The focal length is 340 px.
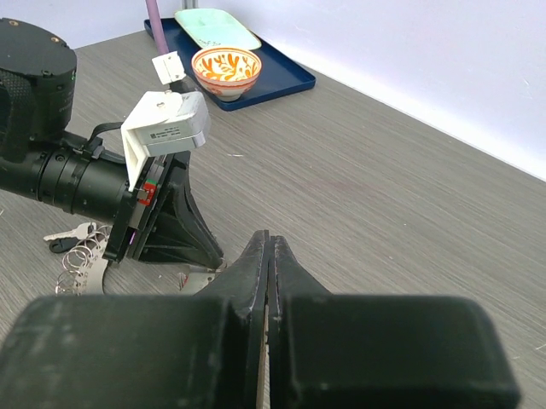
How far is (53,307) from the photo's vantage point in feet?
0.11

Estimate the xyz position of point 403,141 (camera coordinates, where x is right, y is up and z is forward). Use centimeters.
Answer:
(21.9, 10.6, 56.7)

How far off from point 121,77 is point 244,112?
233 mm

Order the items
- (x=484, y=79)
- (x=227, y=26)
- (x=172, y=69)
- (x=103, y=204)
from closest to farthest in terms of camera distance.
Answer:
(x=172, y=69) < (x=103, y=204) < (x=484, y=79) < (x=227, y=26)

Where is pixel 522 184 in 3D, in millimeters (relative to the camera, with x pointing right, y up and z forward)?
(400, 32, 532)

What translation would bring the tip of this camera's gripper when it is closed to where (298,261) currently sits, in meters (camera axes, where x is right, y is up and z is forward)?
(0.030, -0.047, 0.230)

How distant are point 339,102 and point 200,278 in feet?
1.42

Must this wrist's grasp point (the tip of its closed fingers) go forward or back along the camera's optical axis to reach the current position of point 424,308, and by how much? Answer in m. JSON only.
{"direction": "back", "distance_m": 0.116}

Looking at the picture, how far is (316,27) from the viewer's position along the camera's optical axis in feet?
2.24

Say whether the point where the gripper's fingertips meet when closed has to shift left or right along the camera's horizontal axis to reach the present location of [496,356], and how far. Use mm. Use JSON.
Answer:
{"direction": "right", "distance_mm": 24}

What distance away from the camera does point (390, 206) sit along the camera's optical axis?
1.503ft

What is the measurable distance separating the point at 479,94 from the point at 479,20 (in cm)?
11.4

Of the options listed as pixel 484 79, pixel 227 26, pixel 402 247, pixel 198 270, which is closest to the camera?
pixel 198 270

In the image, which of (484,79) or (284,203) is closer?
(284,203)

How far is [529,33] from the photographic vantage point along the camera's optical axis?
0.48 metres

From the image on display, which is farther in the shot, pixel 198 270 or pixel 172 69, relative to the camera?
pixel 198 270

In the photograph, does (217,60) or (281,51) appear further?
(281,51)

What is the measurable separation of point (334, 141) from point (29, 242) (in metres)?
0.43

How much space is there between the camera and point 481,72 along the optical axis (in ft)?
1.79

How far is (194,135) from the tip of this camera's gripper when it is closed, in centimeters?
10.3

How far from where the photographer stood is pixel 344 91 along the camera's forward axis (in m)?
0.66

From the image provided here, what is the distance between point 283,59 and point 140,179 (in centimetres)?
54.8

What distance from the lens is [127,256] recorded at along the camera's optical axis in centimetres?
28.8

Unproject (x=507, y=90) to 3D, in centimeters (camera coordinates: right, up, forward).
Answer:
(37.8, 18.4, 53.6)

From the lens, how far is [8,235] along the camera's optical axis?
1.157 feet

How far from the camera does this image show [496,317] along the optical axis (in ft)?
1.19

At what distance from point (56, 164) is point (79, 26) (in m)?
0.59
